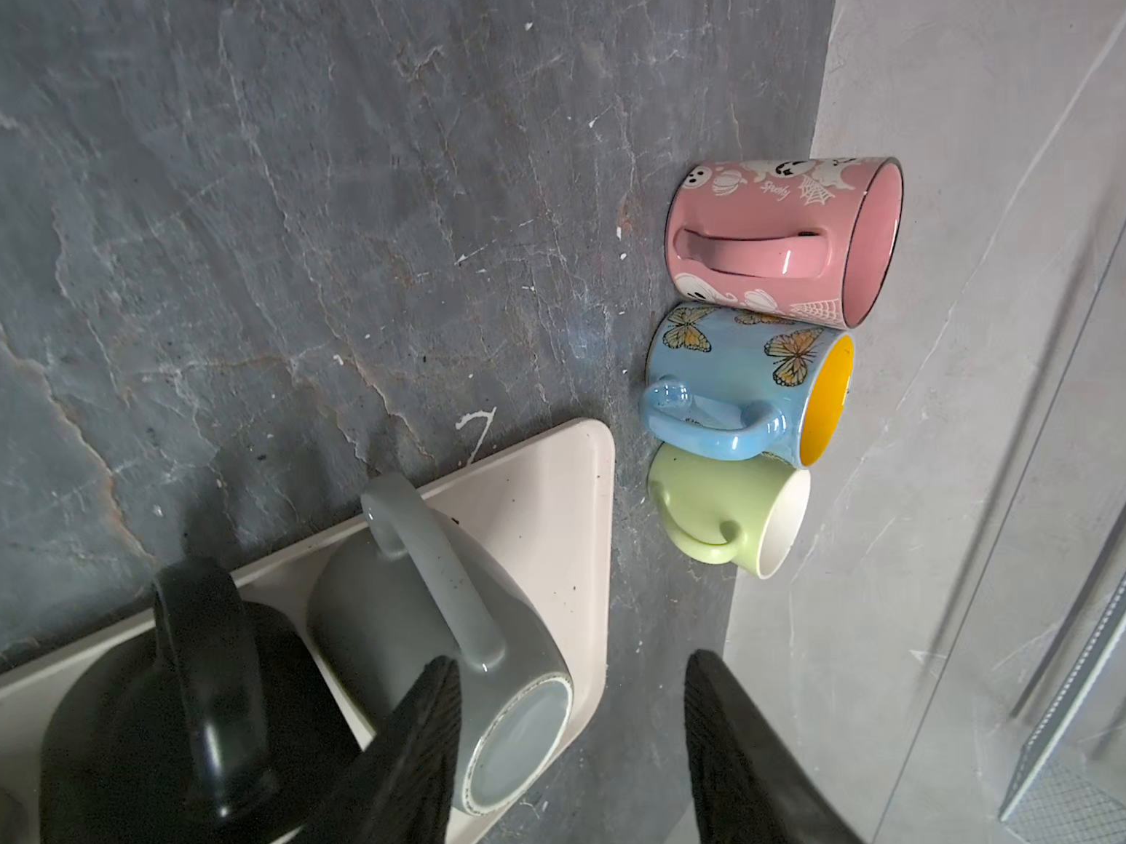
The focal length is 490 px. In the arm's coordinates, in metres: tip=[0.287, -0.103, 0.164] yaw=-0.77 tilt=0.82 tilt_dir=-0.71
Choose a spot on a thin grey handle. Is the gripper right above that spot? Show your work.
Thin grey handle: at (407, 532)
Spot straight below the gripper: (280, 434)
Error right in the image ≈ 0.018 m
Error up in the image ≈ -0.023 m
Image right, in the arm's axes = (cos(yaw), sin(yaw)) = (cos(-0.77), sin(-0.77)) = (0.718, -0.696)
Image up, in the arm's axes = (-sin(yaw), cos(yaw)) = (0.696, 0.718)
Move = error right × image right + error up × image up = 0.018 × (0.718, -0.696) + (-0.023) × (0.696, 0.718) = (-0.003, -0.029) m
Goal = tip + move = (0.287, -0.103) + (-0.003, -0.029) = (0.284, -0.132) m
Length of the move = √((-0.003)² + (-0.029)²) = 0.029 m
Lined up (within 0.02 m)? 0.029 ≥ 0.02, so no
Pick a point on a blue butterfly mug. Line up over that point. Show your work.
Blue butterfly mug: at (747, 374)
Spot straight below the gripper: (280, 434)
Error right in the image ≈ 0.229 m
Error up in the image ≈ -0.016 m (as if seen from straight overhead; perspective puts the point's pixel above the landing spot)
Image right, in the arm's axes = (cos(yaw), sin(yaw)) = (cos(-0.77), sin(-0.77)) = (0.718, -0.696)
Image up, in the arm's axes = (-sin(yaw), cos(yaw)) = (0.696, 0.718)
Move = error right × image right + error up × image up = 0.229 × (0.718, -0.696) + (-0.016) × (0.696, 0.718) = (0.153, -0.171) m
Goal = tip + move = (0.287, -0.103) + (0.153, -0.171) = (0.440, -0.274) m
Length of the move = √(0.153² + (-0.171)²) = 0.229 m
Already lined up (within 0.02 m)? 0.229 ≥ 0.02, so no
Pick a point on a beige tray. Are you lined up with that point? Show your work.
Beige tray: at (533, 498)
Spot straight below the gripper: (280, 434)
Error right in the image ≈ 0.123 m
Error up in the image ≈ -0.084 m
Image right, in the arm's axes = (cos(yaw), sin(yaw)) = (cos(-0.77), sin(-0.77)) = (0.718, -0.696)
Image up, in the arm's axes = (-sin(yaw), cos(yaw)) = (0.696, 0.718)
Move = error right × image right + error up × image up = 0.123 × (0.718, -0.696) + (-0.084) × (0.696, 0.718) = (0.030, -0.146) m
Goal = tip + move = (0.287, -0.103) + (0.030, -0.146) = (0.317, -0.249) m
Length of the move = √(0.030² + (-0.146)²) = 0.149 m
Lined up (within 0.02 m)? 0.149 ≥ 0.02, so no
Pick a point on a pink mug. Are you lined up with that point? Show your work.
Pink mug: at (771, 207)
Spot straight below the gripper: (280, 434)
Error right in the image ≈ 0.242 m
Error up in the image ≈ 0.071 m
Image right, in the arm's axes = (cos(yaw), sin(yaw)) = (cos(-0.77), sin(-0.77)) = (0.718, -0.696)
Image up, in the arm's axes = (-sin(yaw), cos(yaw)) = (0.696, 0.718)
Move = error right × image right + error up × image up = 0.242 × (0.718, -0.696) + 0.071 × (0.696, 0.718) = (0.223, -0.117) m
Goal = tip + move = (0.287, -0.103) + (0.223, -0.117) = (0.510, -0.220) m
Length of the move = √(0.223² + (-0.117)²) = 0.252 m
Lined up (within 0.02 m)? 0.252 ≥ 0.02, so no
